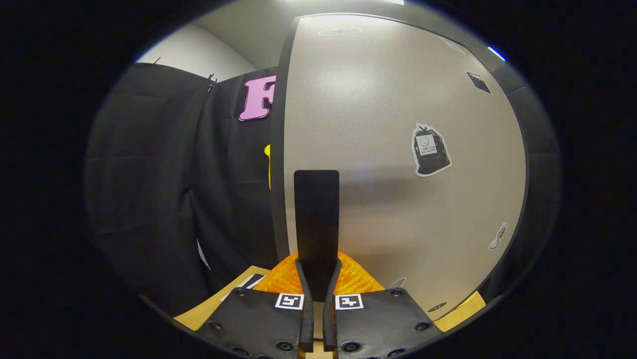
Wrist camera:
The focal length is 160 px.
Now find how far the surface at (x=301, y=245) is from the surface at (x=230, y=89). roughly 42.5 inches
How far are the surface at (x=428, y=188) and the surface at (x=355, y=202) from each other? roughly 2.8 inches
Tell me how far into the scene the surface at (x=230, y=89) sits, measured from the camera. roughly 27.8 inches
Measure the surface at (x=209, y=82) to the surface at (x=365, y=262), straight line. roughly 53.0 inches
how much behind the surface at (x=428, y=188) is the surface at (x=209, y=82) roughly 22.5 inches
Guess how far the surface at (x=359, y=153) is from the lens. roughly 5.0 inches
